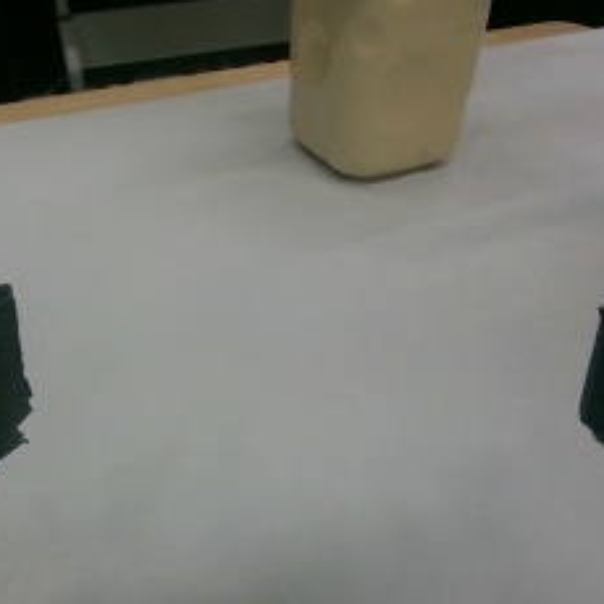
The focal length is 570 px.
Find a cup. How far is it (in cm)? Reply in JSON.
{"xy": [389, 64], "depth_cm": 27.7}
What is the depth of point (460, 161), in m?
0.342
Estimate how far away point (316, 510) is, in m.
0.168
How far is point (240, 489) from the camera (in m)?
0.174
